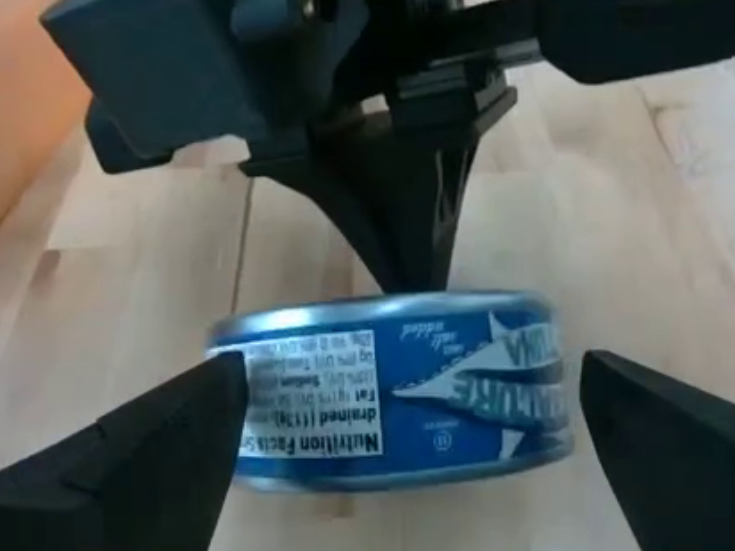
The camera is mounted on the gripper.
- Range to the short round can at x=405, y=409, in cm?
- Depth: 9.9cm.
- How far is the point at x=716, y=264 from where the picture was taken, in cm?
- The point at x=716, y=264 sits about 20.3cm away.
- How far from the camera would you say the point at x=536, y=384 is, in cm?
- It's roughly 10.4cm from the lens.
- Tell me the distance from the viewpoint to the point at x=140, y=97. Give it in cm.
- Close to 10.3cm.
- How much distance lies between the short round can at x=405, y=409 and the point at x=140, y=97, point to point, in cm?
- Somewhere around 7.2cm.
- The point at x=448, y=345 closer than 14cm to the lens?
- Yes
